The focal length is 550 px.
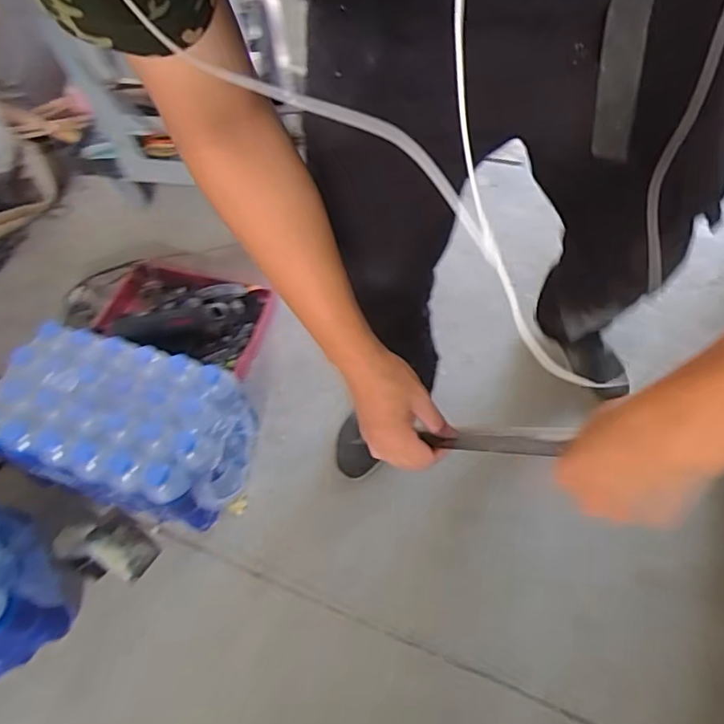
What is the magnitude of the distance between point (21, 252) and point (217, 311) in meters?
0.639

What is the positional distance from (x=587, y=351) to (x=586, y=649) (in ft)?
1.727

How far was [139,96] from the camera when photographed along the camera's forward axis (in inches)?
42.44

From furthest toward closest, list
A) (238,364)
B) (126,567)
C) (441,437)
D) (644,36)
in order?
(238,364) → (126,567) → (441,437) → (644,36)

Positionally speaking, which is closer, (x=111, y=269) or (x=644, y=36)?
(x=644, y=36)

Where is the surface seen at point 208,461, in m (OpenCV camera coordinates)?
(-0.242, 0.159, 0.878)

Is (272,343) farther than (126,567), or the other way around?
(272,343)

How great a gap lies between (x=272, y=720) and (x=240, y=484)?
375 mm

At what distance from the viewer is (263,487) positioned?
1.019m

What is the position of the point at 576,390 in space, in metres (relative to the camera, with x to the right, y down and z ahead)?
(0.422, 0.057, 1.051)

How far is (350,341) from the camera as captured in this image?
0.510 m

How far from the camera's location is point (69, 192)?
1417mm

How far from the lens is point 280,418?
3.547 feet

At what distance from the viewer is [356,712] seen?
2.741 ft

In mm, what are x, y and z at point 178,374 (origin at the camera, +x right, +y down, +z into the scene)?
(-306, 22, 936)

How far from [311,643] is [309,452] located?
0.328m

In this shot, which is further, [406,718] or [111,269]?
[111,269]

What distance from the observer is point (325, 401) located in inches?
42.47

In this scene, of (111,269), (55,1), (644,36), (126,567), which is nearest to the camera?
(55,1)

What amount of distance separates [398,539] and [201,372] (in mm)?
445

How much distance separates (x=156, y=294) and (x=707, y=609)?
122.8 centimetres

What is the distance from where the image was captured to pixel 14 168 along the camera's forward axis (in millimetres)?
1423

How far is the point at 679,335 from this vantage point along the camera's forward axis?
1120mm
